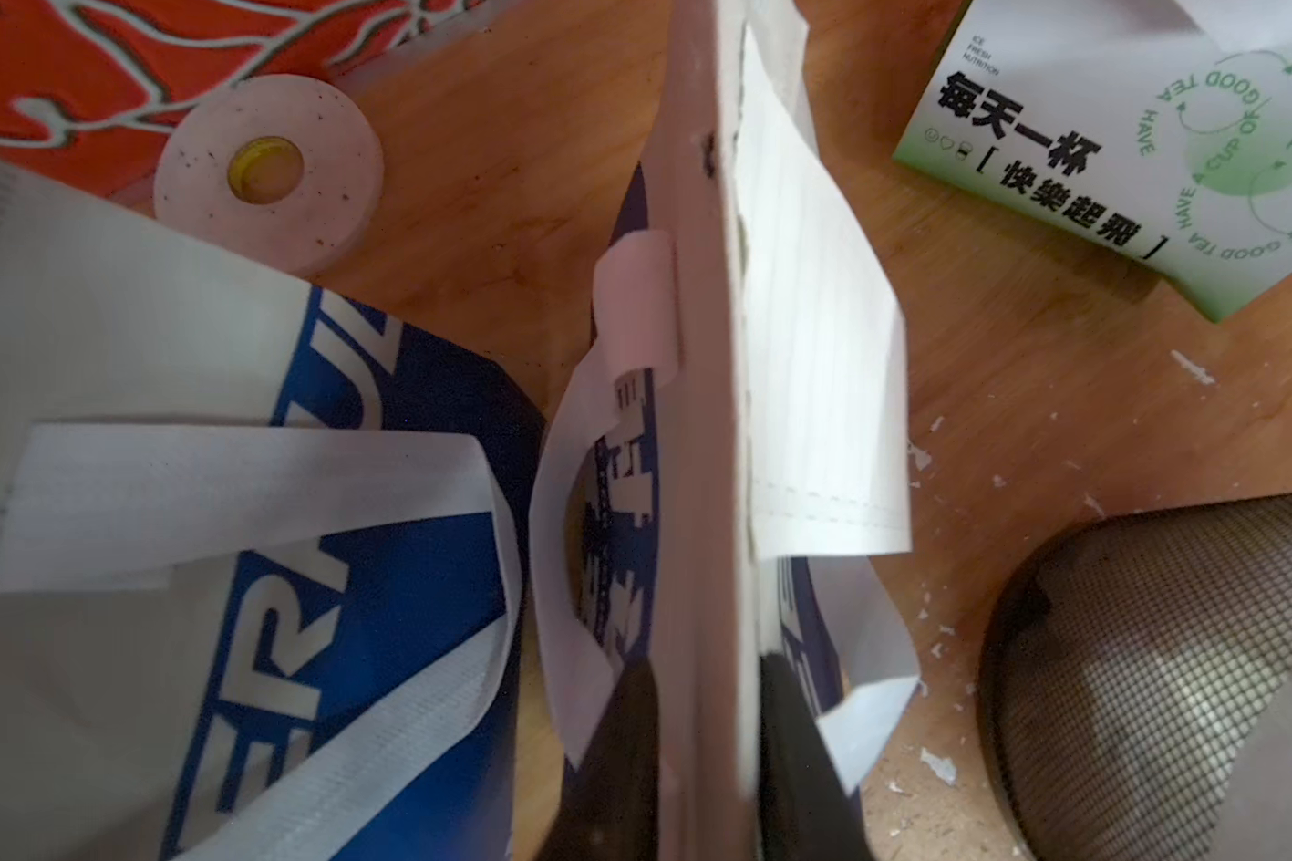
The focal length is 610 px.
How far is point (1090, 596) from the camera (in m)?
0.263
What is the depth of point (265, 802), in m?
0.133
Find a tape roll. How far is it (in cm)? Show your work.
Pixel: (266, 176)
Edge pixels: (177, 128), (376, 204)
Size in pixels = √((376 − 177)² + (204 − 128)²) = 213 px
Physical size ≈ 12.4 cm
Depth = focal length × physical size ÷ size in pixels = 610 × 12.4 ÷ 213 = 35.5 cm
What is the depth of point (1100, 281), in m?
0.369
